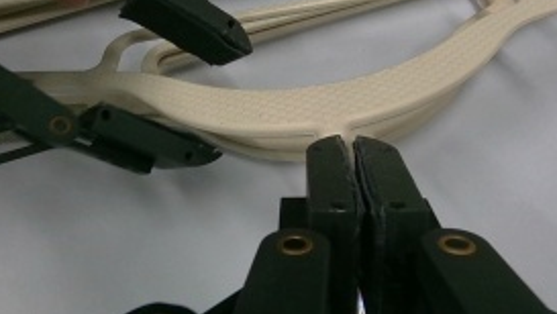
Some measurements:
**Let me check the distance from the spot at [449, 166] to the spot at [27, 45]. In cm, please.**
20.3cm

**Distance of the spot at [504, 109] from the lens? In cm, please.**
16.4cm

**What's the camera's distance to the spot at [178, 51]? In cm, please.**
19.7cm

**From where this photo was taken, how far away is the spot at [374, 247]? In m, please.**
0.071m

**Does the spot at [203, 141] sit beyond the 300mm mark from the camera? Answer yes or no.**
No

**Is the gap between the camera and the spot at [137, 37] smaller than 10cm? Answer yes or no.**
No

